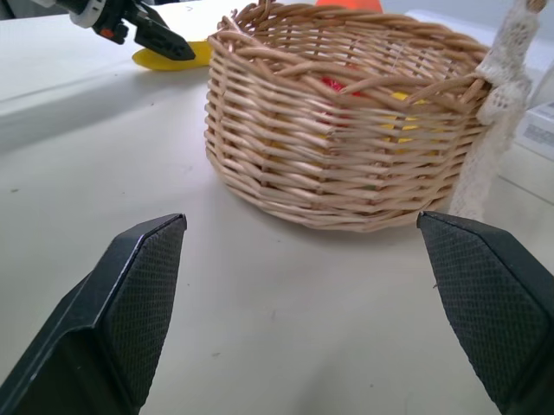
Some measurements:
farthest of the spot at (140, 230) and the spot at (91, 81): the spot at (91, 81)
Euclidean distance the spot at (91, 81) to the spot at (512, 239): 43.6 cm
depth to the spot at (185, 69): 42.5 cm
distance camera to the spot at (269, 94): 17.4 cm
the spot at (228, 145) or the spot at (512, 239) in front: the spot at (512, 239)
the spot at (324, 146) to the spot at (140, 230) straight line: 11.9 cm
